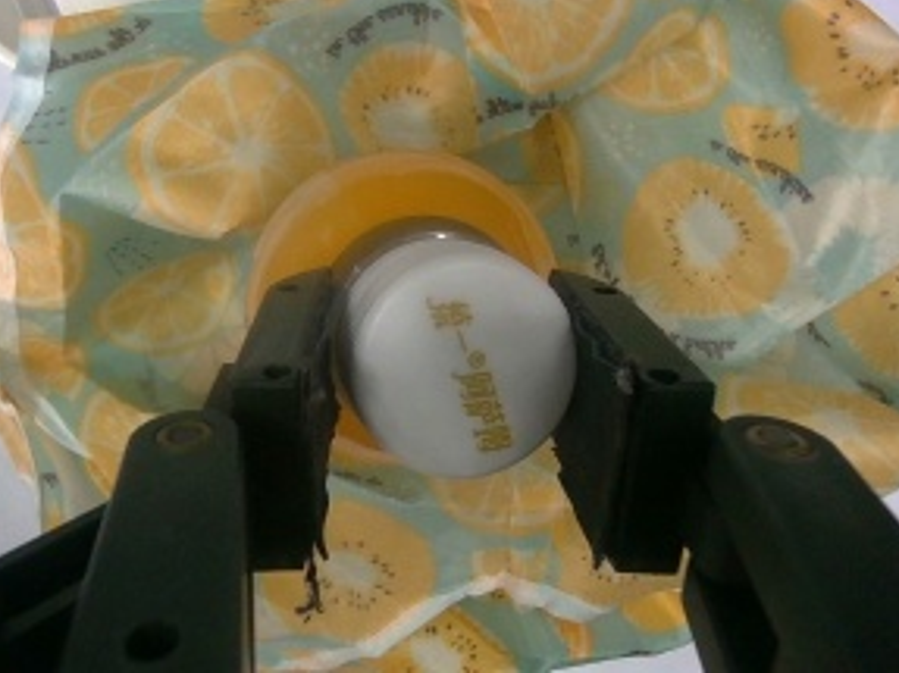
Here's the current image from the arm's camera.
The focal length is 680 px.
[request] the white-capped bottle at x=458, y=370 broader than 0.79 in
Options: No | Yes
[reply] Yes
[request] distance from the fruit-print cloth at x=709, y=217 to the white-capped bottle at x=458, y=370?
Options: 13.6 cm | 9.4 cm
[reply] 13.6 cm
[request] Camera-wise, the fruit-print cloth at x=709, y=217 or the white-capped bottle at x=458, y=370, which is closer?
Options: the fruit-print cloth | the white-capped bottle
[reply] the white-capped bottle
